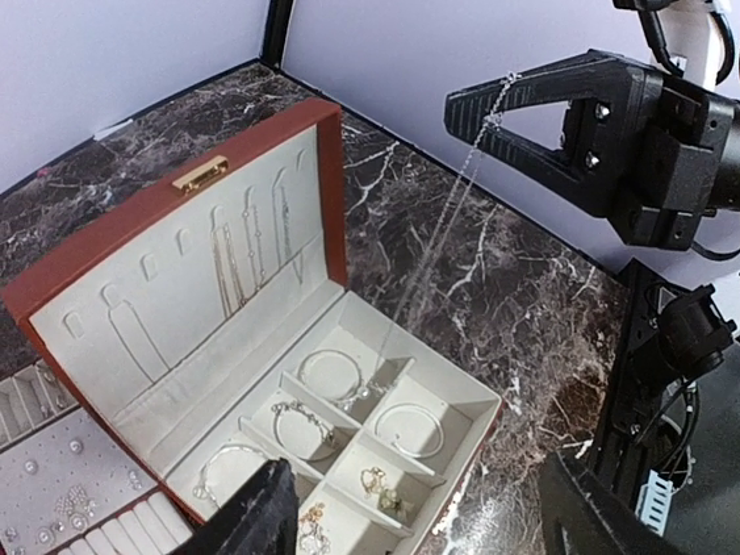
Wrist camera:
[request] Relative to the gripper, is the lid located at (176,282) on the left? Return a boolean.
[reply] True
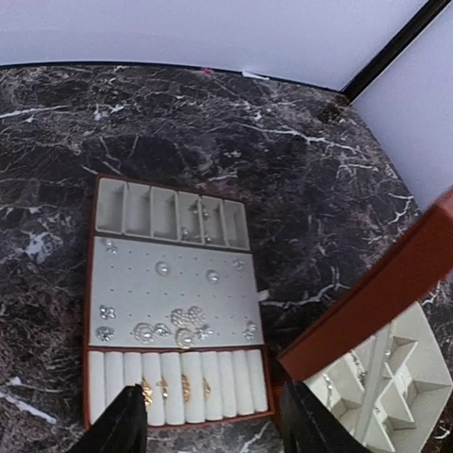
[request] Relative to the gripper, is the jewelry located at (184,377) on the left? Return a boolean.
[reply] True
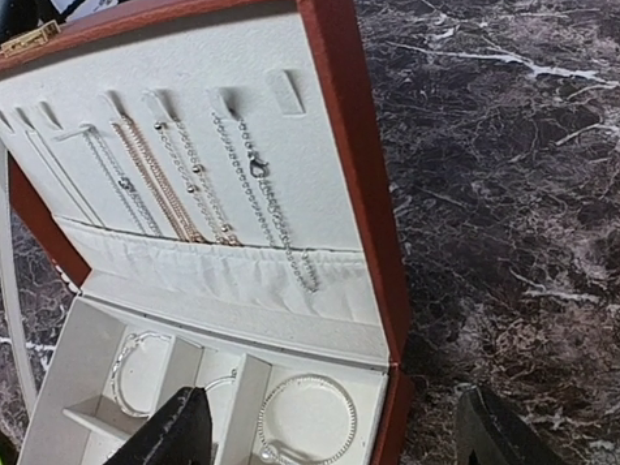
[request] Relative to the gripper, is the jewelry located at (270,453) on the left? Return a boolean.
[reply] True
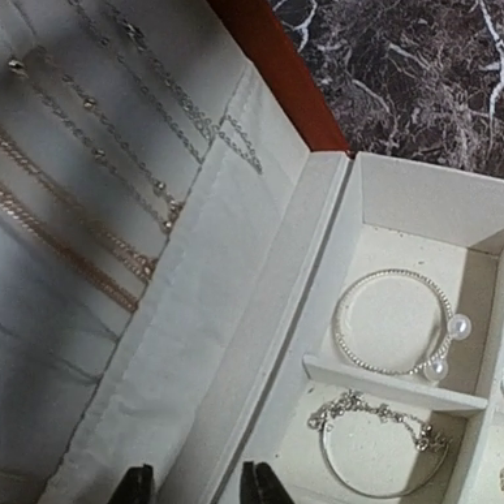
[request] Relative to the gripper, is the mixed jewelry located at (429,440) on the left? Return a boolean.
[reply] False
